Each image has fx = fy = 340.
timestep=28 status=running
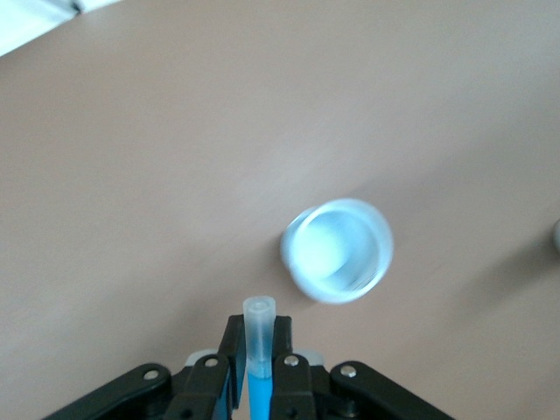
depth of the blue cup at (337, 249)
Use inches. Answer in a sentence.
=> The blue cup at (337, 249) has a depth from the camera of 15.6 in.
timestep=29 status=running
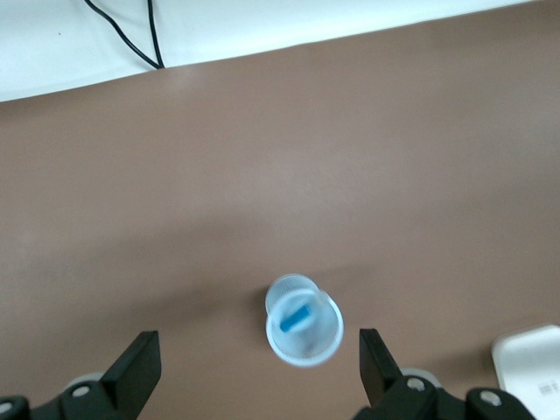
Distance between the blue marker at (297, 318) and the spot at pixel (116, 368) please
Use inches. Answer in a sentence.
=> Measured in 3D, the distance from the blue marker at (297, 318) to the spot at pixel (116, 368) is 13.6 in.
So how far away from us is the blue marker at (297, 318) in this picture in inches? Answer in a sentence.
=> The depth of the blue marker at (297, 318) is 17.4 in.
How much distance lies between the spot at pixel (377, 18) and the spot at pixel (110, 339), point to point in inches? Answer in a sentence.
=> As the crow flies, the spot at pixel (377, 18) to the spot at pixel (110, 339) is 23.6 in.
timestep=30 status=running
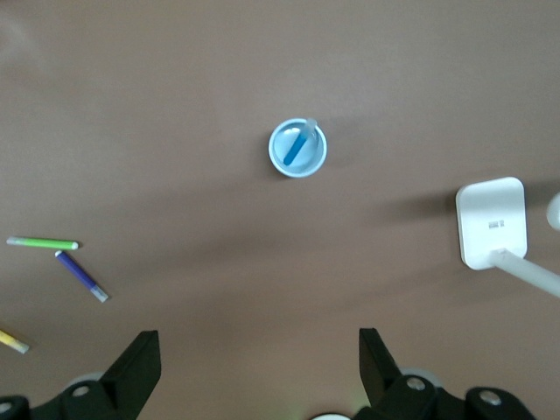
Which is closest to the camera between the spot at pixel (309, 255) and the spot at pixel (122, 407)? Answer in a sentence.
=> For the spot at pixel (309, 255) versus the spot at pixel (122, 407), closer to the camera is the spot at pixel (122, 407).
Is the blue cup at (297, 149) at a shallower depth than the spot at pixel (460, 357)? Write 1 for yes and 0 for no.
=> 1
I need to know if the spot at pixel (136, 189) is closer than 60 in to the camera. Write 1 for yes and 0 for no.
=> 1
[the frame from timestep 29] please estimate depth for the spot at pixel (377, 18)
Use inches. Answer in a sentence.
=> Looking through the camera, the spot at pixel (377, 18) is about 19.5 in away.
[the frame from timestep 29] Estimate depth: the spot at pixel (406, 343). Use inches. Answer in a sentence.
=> The spot at pixel (406, 343) is at a depth of 19.9 in.
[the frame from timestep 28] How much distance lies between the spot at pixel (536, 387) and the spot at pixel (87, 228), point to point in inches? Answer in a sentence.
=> The 3D distance between the spot at pixel (536, 387) and the spot at pixel (87, 228) comes to 22.8 in.
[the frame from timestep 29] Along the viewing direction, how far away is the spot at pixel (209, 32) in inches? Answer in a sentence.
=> The camera is separated from the spot at pixel (209, 32) by 18.7 in.
